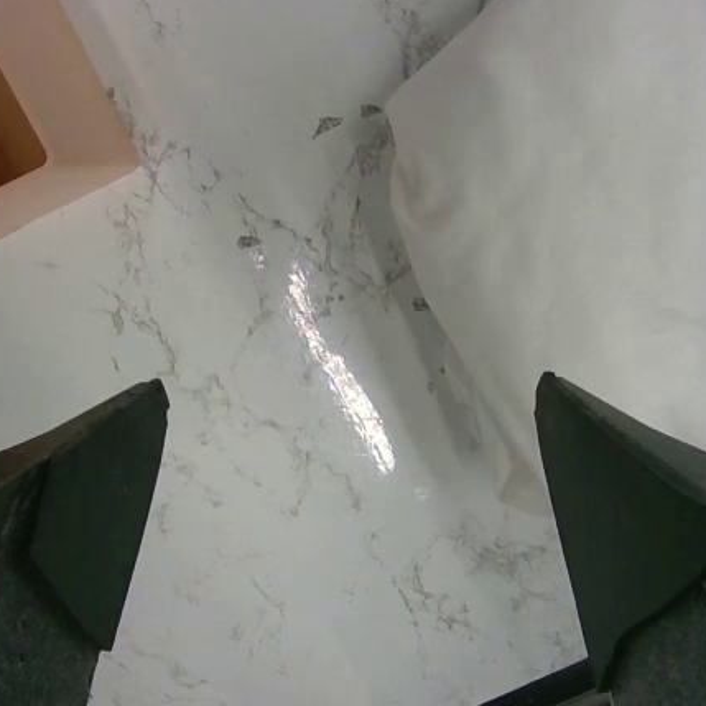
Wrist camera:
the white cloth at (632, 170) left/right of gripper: right
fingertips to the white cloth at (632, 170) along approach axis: 10.8 cm
